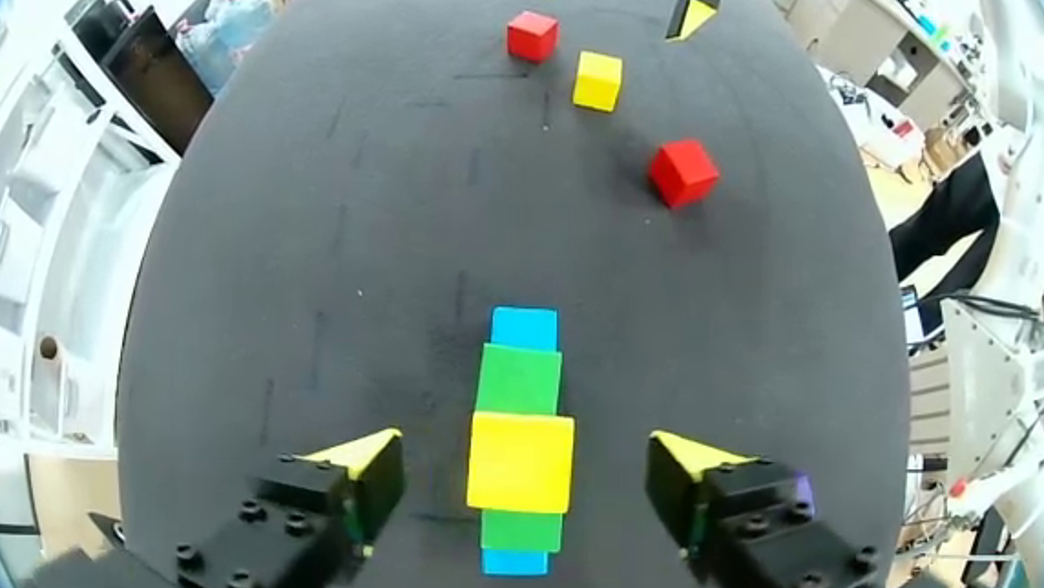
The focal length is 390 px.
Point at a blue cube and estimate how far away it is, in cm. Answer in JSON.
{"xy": [519, 327], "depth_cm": 17.9}
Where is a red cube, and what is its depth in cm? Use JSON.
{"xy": [681, 172], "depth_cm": 21.0}
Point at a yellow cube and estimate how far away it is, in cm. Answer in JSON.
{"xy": [519, 451], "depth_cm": 11.0}
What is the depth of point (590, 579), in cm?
16.7
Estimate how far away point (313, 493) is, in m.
0.066
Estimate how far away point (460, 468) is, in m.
0.186
